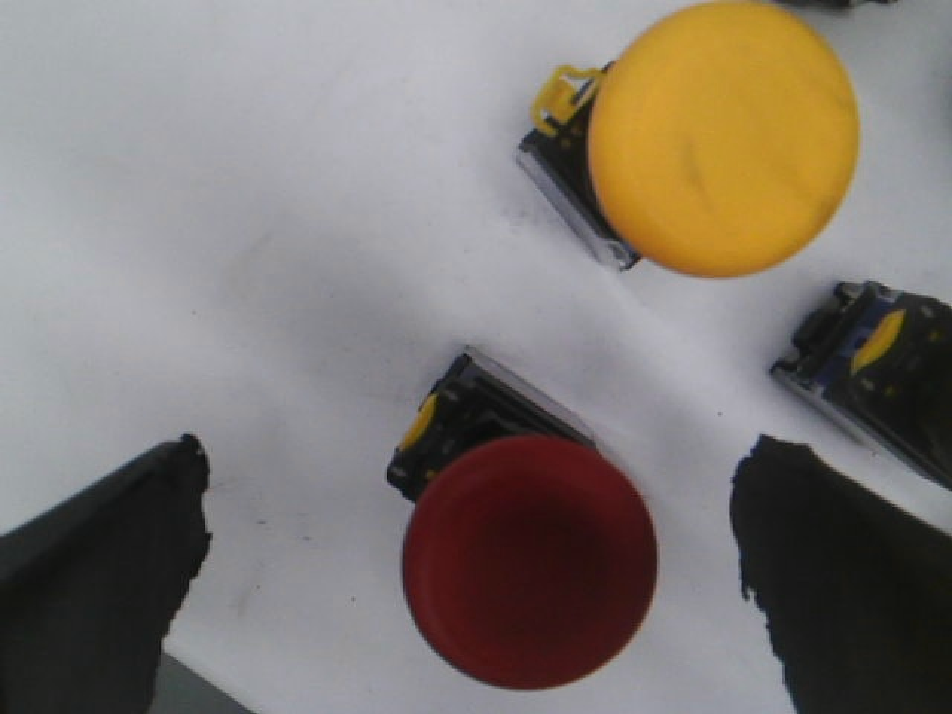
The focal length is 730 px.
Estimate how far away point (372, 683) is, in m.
0.188
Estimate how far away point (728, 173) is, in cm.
10.2
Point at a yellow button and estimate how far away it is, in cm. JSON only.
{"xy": [725, 125], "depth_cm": 10.1}
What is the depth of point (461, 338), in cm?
17.9
